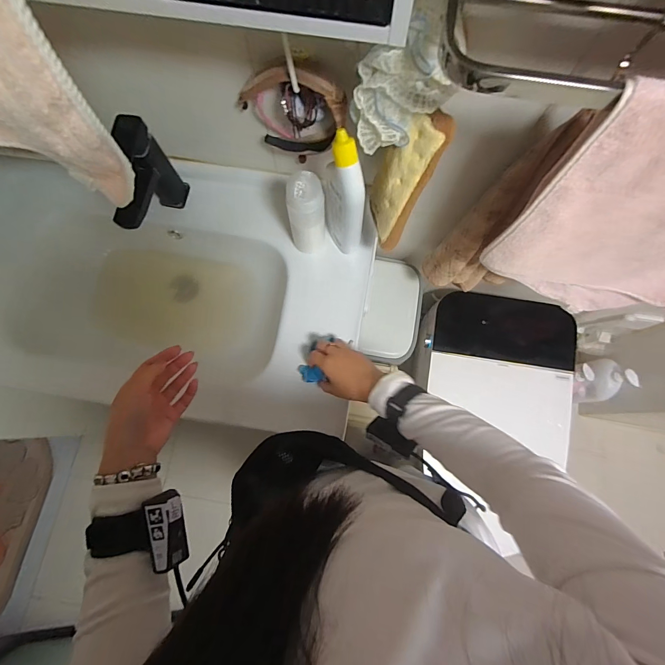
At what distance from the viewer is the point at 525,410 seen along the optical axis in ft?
3.144

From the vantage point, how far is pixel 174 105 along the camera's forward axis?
0.604 m

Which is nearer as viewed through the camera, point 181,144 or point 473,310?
point 181,144

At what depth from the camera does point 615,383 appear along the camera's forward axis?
1174 mm

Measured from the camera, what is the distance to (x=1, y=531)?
1.199m

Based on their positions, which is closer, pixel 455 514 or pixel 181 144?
pixel 455 514

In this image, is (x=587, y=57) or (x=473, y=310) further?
(x=473, y=310)

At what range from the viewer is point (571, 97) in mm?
457

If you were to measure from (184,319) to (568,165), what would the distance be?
71.9cm

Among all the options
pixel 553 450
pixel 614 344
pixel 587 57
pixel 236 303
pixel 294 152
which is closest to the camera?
pixel 587 57

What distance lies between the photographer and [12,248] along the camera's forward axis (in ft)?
2.354

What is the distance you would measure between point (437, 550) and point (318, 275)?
51.8 cm

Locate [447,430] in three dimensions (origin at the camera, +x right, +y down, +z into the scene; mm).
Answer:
(130, 112, 410)

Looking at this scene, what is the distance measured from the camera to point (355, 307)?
65.3cm

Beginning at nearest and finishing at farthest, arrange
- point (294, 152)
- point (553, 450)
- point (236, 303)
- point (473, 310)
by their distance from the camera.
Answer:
1. point (294, 152)
2. point (236, 303)
3. point (553, 450)
4. point (473, 310)

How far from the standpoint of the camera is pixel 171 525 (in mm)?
348

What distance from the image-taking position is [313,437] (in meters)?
0.557

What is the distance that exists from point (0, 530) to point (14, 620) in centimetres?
27.5

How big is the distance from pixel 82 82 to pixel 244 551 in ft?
2.085

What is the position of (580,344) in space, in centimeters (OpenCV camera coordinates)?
(86.9, 4.4, 126.8)

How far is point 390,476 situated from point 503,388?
608 millimetres

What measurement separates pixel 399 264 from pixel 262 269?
0.350 m

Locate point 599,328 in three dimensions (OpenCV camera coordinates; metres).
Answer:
(0.875, -0.015, 1.184)
